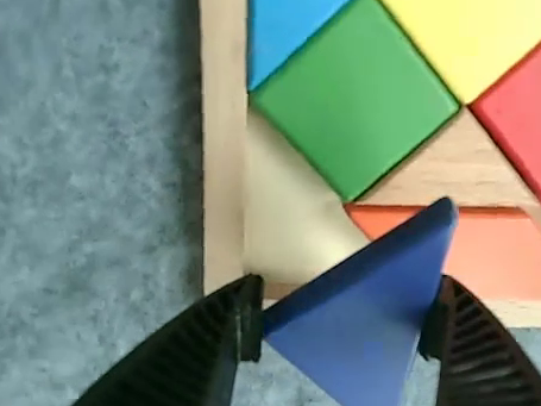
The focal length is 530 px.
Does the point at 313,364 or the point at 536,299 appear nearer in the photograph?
the point at 313,364

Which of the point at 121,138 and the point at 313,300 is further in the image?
the point at 121,138

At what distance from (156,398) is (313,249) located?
0.065m

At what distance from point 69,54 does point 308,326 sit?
0.268ft

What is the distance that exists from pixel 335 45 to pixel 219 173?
1.58 inches

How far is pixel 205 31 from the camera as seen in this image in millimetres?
118

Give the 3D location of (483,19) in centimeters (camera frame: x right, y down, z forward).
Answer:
(4.8, -4.1, 11.8)

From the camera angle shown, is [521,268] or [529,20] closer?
[529,20]

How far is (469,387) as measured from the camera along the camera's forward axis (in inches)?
3.44

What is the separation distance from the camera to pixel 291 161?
0.442 feet

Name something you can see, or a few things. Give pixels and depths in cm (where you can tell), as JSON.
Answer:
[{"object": "green square", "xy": [359, 95], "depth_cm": 12.3}, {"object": "dark blue triangle", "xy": [367, 333]}]

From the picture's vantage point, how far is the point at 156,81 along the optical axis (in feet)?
0.422

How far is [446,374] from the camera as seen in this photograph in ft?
0.297

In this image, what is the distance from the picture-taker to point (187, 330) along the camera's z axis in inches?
4.09

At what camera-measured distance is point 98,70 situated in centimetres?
12.7

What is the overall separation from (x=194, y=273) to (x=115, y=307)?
0.076ft

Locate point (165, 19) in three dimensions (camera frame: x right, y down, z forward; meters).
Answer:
(-0.024, -0.042, 0.124)

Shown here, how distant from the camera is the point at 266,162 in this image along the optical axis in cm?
13.4
